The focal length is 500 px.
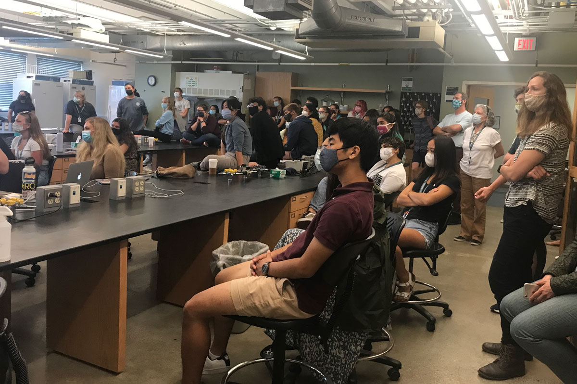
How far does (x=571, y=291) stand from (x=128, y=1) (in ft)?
14.1

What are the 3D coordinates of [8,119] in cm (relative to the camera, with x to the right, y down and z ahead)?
(-486, -127, 872)

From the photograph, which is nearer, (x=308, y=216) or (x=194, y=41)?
(x=308, y=216)

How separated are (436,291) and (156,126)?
6.36 metres

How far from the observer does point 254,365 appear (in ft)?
8.91

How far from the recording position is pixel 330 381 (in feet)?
7.63

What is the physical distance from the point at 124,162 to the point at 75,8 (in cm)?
705

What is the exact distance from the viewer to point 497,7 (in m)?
6.84

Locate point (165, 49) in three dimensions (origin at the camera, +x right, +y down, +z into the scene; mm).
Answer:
(-2642, -3044, 10750)

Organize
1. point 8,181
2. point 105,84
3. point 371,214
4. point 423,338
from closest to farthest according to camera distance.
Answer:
point 371,214 → point 423,338 → point 8,181 → point 105,84

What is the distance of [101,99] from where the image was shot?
47.8ft

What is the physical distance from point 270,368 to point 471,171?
4235 millimetres

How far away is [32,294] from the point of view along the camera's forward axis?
345 cm

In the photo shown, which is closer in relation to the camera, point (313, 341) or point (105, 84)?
point (313, 341)

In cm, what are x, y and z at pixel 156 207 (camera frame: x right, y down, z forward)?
(-80, 9, 302)

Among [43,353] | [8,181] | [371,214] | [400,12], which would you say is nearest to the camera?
[371,214]

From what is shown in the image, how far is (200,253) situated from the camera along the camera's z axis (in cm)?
329

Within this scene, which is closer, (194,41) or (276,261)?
(276,261)

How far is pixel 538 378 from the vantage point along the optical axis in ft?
8.90

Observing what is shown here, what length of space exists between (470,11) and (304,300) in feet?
11.3

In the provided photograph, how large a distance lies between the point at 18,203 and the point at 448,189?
2.62 m

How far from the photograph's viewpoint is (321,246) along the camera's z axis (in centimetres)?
197

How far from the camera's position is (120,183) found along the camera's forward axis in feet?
10.4
